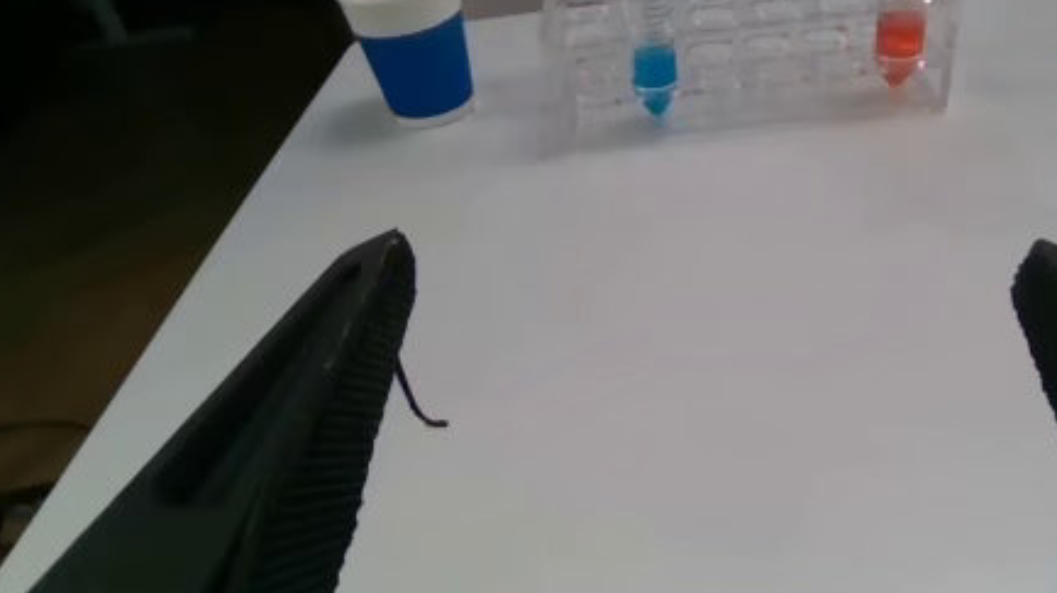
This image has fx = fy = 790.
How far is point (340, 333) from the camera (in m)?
0.09
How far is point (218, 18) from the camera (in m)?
3.11
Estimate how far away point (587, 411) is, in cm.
32.7
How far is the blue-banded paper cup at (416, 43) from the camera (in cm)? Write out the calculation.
Actual size ≈ 6.3 cm
Opposite edges: (365, 50), (464, 37)
Size in pixels = sqrt((464 - 365)^2 + (50 - 37)^2) = 100 px
Depth = focal length * actual size / size in pixels = 790 * 6.3 / 100 = 49.8 cm
